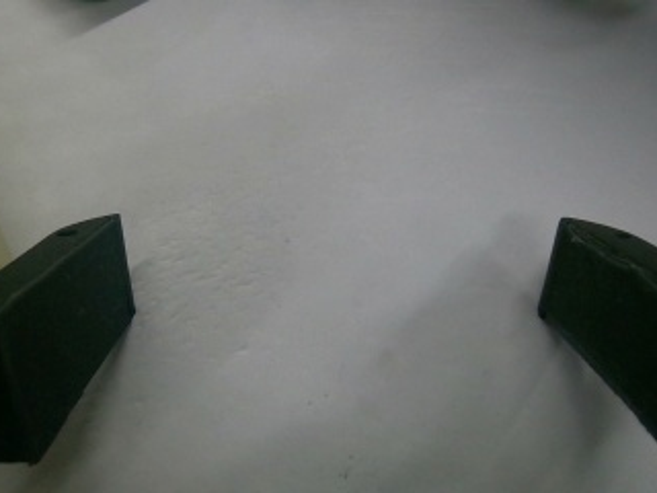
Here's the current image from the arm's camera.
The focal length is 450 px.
What's the depth to pixel (520,148)? (Unit: cm) Format: JSON -> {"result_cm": 12.2}
Tell me the distance from the viewpoint to pixel (397,333). (Unit: cm) Format: JSON -> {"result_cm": 9.8}
If I'm looking through this camera, how far away is pixel (428,457)? (Unit: cm) Format: JSON -> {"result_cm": 8.7}
